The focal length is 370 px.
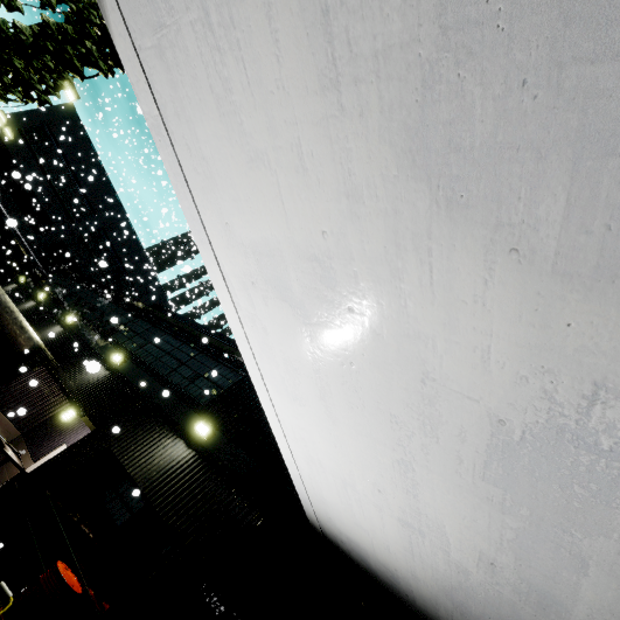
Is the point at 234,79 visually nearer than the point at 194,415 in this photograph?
Yes

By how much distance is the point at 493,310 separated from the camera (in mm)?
1643

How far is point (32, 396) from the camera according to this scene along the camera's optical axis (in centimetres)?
1426

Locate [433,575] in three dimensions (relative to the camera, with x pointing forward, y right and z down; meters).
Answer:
(3.43, 1.20, 2.58)

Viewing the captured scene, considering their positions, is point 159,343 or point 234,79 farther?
point 159,343

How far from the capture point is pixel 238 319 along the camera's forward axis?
3629mm

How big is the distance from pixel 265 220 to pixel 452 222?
133 centimetres

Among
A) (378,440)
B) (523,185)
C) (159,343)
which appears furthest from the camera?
(159,343)

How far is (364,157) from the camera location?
1.75m

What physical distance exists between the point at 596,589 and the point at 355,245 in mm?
2410

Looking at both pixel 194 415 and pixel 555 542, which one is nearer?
pixel 555 542

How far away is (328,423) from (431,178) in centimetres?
245

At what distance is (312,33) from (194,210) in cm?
183

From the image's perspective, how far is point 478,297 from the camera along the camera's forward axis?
167 cm

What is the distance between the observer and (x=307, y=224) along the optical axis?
2.26 m

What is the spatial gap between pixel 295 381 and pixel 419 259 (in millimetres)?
1985

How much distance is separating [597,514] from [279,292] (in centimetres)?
231

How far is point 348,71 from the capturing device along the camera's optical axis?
5.29 feet

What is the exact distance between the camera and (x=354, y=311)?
2341 millimetres

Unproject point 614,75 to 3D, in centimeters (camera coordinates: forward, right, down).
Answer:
(104, 84, -64)

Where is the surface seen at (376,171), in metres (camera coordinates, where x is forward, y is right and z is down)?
(1.74, 0.31, -0.63)

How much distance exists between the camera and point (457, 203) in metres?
1.54

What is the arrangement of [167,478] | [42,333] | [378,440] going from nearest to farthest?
[378,440] → [167,478] → [42,333]
